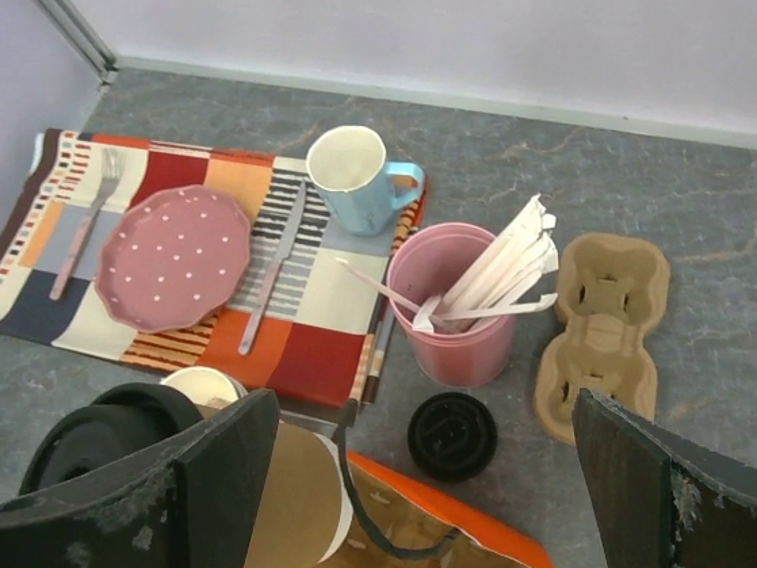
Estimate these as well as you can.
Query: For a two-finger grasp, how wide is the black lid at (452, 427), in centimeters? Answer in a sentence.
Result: In reality, the black lid at (452, 427) is 8.7 cm wide.
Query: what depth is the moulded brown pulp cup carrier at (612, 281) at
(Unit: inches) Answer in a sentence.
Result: The moulded brown pulp cup carrier at (612, 281) sits 21.9 in from the camera.
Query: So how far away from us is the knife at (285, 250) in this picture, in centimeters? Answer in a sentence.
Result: The knife at (285, 250) has a depth from the camera of 63.5 cm.
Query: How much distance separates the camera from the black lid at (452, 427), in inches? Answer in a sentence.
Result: The camera sees the black lid at (452, 427) at a depth of 20.6 in.
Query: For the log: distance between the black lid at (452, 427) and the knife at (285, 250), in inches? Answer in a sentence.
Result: The Euclidean distance from the black lid at (452, 427) to the knife at (285, 250) measures 11.7 in.
